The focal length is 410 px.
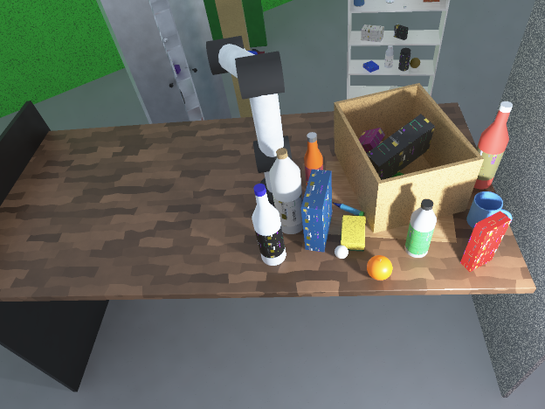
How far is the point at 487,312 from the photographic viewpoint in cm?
184.6

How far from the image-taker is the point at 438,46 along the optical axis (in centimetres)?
250.8

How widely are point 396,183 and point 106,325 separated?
1787 millimetres

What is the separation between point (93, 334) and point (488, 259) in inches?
75.12

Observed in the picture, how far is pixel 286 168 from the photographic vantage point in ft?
3.63

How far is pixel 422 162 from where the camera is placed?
1427 mm

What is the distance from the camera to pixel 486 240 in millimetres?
1027

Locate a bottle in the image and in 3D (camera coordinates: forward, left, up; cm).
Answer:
(493,146), at (119.0, -64.7, 17.1)

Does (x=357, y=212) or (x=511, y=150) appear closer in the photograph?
(x=357, y=212)

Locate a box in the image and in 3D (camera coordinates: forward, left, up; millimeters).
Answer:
(317, 210), at (1091, -121, -15)

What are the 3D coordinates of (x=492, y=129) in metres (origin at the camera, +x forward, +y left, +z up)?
(1.177, -0.637, 0.217)

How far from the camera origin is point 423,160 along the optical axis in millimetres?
1435

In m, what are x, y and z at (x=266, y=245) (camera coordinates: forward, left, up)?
(1.147, 0.016, -0.115)

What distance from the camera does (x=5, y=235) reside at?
56.94 inches

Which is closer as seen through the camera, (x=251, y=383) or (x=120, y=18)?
(x=251, y=383)

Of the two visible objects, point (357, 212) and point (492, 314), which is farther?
point (492, 314)

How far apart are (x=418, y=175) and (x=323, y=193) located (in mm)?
262

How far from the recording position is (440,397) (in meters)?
1.76

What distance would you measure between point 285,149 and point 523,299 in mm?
1106

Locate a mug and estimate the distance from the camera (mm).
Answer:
(487, 204), 1224 mm
